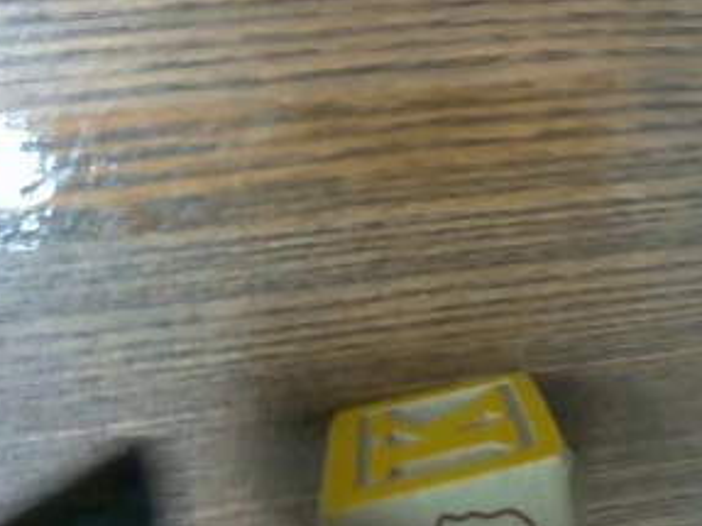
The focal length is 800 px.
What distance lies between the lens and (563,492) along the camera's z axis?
0.09 metres

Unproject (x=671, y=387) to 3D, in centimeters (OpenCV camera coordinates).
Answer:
(5.1, 2.0, 12.1)

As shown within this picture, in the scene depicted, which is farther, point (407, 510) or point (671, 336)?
point (671, 336)

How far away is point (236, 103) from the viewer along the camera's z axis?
115 millimetres

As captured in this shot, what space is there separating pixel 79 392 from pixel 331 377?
0.04 m

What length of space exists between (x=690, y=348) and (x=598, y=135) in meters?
0.04

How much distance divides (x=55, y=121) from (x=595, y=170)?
3.00 inches

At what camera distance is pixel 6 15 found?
0.12 metres

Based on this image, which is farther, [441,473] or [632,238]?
[632,238]

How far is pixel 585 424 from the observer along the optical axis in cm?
12.2

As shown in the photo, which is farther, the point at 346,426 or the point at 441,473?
the point at 346,426

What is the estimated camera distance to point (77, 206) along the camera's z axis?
0.12m

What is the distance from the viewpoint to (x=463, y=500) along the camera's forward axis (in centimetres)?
9.3

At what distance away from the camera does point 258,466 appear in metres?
0.13

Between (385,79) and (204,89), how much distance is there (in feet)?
0.08

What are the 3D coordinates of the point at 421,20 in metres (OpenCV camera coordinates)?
(0.010, -0.035, 0.111)

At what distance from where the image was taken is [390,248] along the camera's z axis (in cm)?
11.8

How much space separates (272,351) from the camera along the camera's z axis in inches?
4.81

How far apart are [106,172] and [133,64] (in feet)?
0.05

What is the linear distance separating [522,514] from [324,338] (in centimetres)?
4.2

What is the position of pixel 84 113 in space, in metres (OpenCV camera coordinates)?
(-0.036, -0.021, 0.117)
